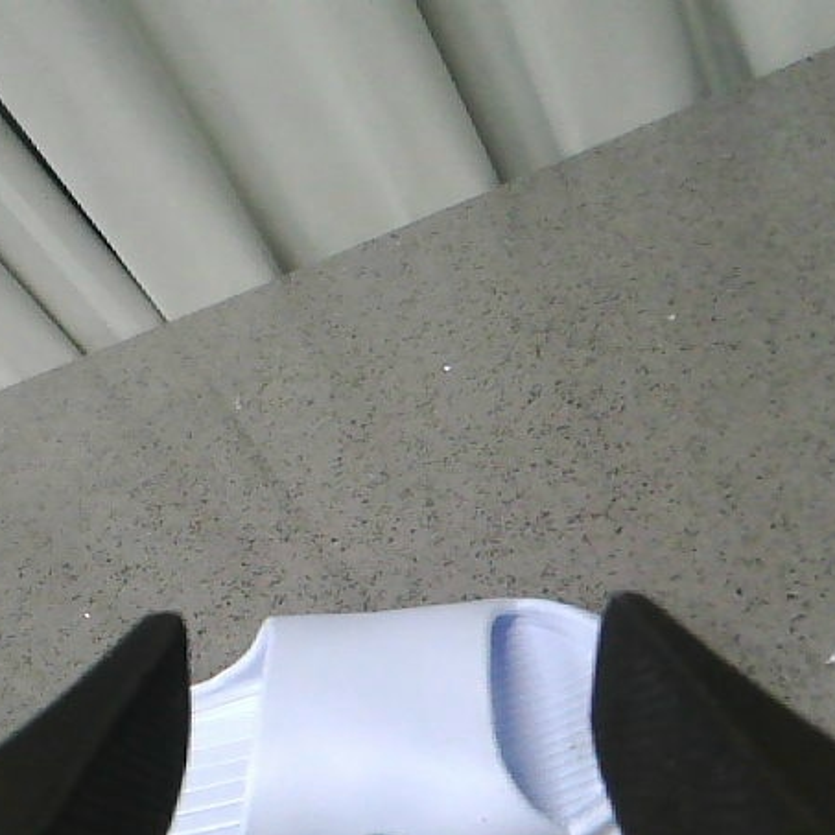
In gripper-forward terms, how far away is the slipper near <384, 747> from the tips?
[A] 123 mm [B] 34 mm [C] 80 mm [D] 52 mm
A
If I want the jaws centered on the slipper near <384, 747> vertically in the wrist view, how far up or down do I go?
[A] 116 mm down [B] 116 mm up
A
